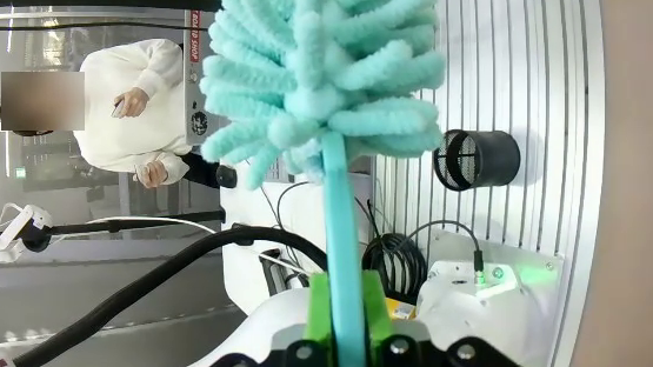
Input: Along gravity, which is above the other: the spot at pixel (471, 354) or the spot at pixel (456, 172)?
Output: spot at pixel (471, 354)
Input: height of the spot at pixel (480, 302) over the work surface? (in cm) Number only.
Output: 10.5
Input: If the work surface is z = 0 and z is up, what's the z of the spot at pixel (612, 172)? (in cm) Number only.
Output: 14.7
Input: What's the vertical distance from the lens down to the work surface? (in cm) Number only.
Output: 54.2
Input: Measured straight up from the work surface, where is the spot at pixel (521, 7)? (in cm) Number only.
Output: 0.0
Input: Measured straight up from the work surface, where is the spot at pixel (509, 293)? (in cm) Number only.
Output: 5.1
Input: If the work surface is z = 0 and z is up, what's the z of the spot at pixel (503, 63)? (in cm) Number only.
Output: 0.0
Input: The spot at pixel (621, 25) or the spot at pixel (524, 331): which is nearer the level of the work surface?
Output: spot at pixel (524, 331)
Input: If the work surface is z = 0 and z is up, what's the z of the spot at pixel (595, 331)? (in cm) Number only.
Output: 14.7
